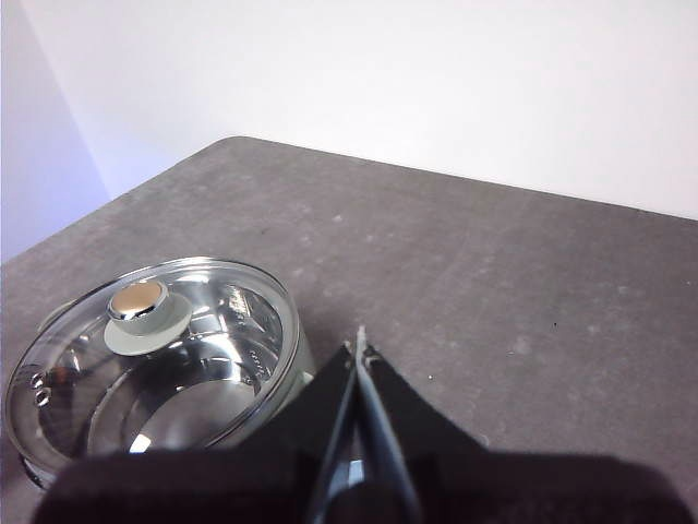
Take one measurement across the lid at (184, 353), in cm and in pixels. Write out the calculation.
Physical span ~ 23.1 cm
Opposite edges: (9, 383), (298, 335)
Apparent span = sqrt((298 - 9)**2 + (383 - 335)**2) = 293 px
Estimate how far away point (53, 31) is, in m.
1.222
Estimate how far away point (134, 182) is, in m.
1.443
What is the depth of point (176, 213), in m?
0.851
